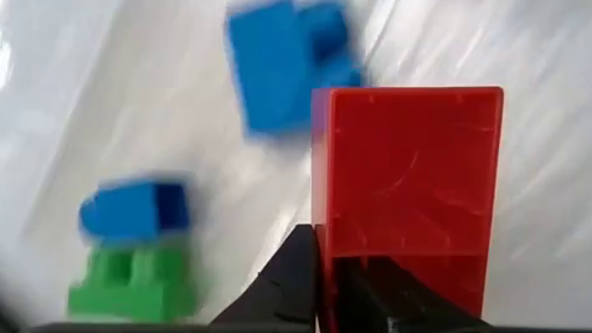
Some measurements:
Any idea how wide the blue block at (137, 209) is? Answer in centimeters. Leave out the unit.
3.1

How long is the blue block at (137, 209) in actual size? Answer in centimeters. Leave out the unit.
5.7

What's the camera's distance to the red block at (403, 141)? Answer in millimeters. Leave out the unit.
79

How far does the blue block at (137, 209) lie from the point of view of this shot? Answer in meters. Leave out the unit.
0.205

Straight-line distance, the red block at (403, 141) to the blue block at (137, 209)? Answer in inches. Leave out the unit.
6.3

